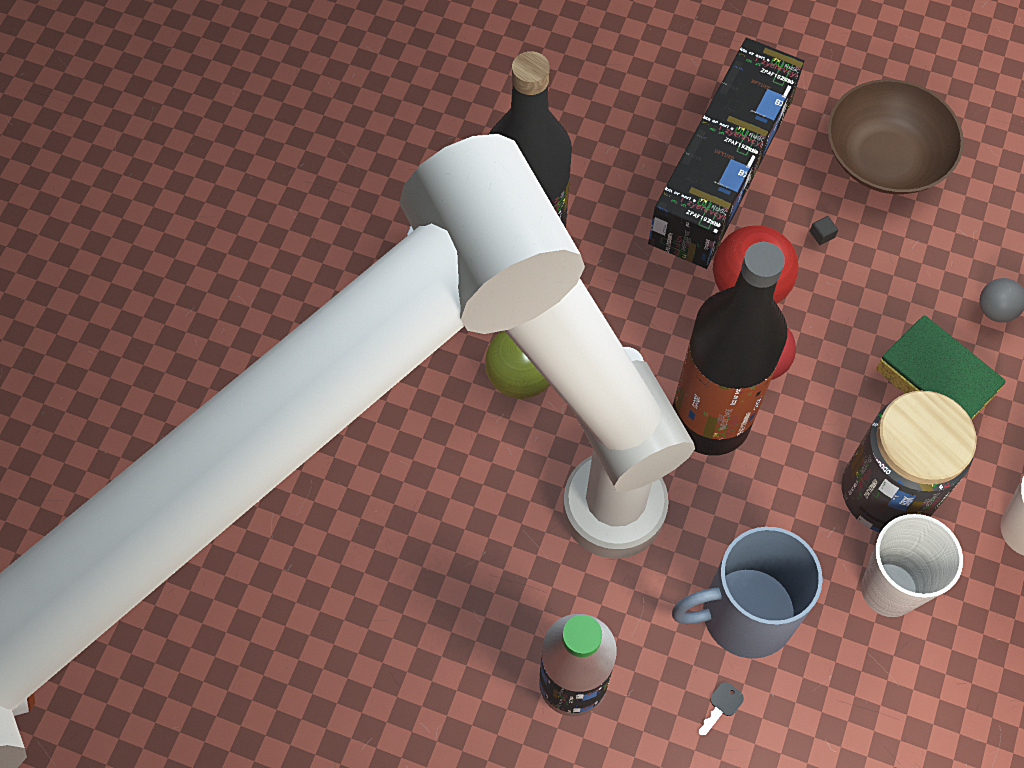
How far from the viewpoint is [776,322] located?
113.6 centimetres

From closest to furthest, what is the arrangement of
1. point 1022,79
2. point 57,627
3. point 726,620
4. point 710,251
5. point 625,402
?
point 57,627, point 625,402, point 726,620, point 710,251, point 1022,79

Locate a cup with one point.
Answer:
[911, 565]

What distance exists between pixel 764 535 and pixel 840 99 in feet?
1.649

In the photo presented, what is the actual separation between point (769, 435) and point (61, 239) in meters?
0.720

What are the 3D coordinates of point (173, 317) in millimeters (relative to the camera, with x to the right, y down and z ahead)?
(-328, -64, 1378)

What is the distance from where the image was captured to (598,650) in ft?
3.611

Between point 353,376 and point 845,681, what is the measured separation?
2.281 ft

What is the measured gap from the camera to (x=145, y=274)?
139.8 cm

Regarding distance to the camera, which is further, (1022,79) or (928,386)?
(1022,79)

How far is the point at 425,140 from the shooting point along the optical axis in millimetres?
1465

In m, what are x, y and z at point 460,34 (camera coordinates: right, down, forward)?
(-0.055, -0.374, 1.521)

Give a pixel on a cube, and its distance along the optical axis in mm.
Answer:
[823,230], 1401 mm

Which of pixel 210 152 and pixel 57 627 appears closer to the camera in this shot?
pixel 57 627

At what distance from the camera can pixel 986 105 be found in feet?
4.879

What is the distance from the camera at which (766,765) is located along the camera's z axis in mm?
1204

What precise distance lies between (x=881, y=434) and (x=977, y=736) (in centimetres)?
27.7

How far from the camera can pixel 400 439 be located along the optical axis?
1326mm

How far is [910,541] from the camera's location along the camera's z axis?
1.230m
